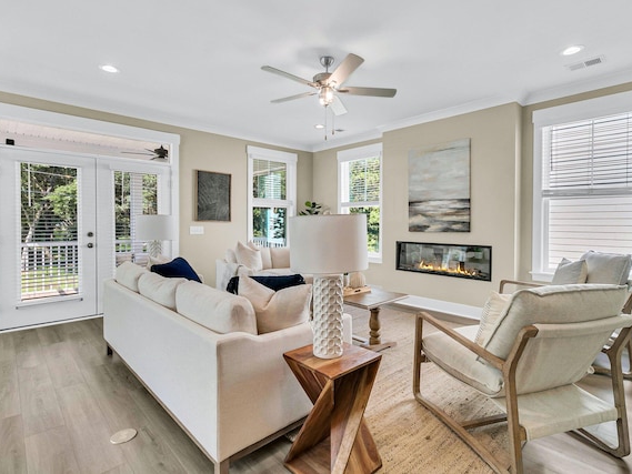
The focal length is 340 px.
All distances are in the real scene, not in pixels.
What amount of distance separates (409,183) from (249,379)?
3949mm

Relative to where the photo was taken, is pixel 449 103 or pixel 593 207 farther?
pixel 449 103

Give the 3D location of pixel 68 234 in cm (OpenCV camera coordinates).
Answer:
(-295, -3, 412)

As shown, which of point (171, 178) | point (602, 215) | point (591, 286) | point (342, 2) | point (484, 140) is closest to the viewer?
point (591, 286)

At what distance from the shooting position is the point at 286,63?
3168 mm

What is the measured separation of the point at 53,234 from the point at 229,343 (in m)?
3.65

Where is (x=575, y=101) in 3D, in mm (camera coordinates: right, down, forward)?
(2814, -1466, 3640)

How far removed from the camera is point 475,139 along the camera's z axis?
4.22 meters

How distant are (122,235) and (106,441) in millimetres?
3154

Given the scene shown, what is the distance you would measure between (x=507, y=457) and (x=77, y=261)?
15.3ft

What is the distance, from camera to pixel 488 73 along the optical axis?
3379 millimetres

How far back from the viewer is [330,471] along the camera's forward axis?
1563 millimetres

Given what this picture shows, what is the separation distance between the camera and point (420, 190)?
4.78 metres

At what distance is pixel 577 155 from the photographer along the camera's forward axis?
367cm

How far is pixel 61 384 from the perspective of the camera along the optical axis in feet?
8.49

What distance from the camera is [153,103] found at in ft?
14.1

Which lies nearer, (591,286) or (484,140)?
(591,286)

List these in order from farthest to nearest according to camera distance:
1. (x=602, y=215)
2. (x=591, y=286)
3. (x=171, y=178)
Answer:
(x=171, y=178) → (x=602, y=215) → (x=591, y=286)

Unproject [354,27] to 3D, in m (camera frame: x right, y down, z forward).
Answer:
(0.29, -1.58, 2.56)

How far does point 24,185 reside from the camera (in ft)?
12.6

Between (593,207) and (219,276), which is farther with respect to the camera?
(219,276)

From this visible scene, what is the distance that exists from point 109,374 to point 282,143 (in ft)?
14.9

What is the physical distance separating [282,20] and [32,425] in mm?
3106
